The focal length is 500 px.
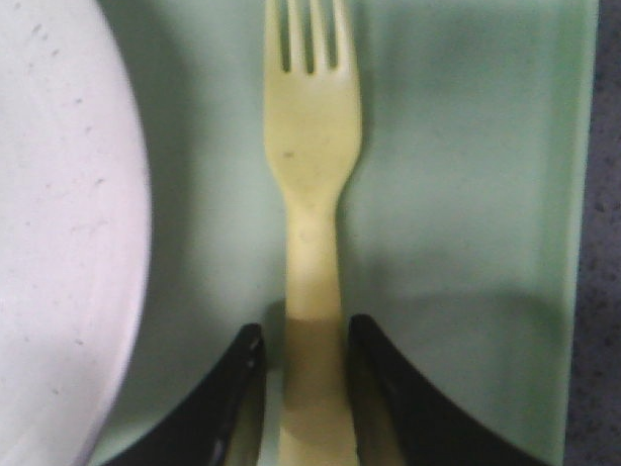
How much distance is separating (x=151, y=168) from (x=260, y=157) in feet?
0.093

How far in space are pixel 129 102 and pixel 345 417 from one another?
84 millimetres

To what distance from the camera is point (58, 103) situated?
124mm

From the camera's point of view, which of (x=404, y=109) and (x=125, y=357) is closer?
(x=125, y=357)

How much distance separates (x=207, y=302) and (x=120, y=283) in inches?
0.95

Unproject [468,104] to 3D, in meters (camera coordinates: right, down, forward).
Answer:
(0.041, -0.033, 0.130)

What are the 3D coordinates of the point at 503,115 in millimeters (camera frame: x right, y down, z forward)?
(50, -30, 130)

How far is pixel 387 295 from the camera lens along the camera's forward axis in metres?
0.129

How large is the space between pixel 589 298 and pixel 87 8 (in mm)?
141

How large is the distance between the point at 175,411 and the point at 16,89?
96mm

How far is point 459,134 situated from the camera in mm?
130

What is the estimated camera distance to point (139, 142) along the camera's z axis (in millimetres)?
105

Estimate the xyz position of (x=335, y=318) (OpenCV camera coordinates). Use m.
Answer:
(0.006, 0.020, 0.117)

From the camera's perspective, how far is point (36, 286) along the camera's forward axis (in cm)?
12.5

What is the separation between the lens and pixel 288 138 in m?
0.124

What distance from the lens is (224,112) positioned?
0.128 m

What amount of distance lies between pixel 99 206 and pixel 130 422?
0.055 meters

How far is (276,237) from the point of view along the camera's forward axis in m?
0.128

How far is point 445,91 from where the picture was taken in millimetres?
129
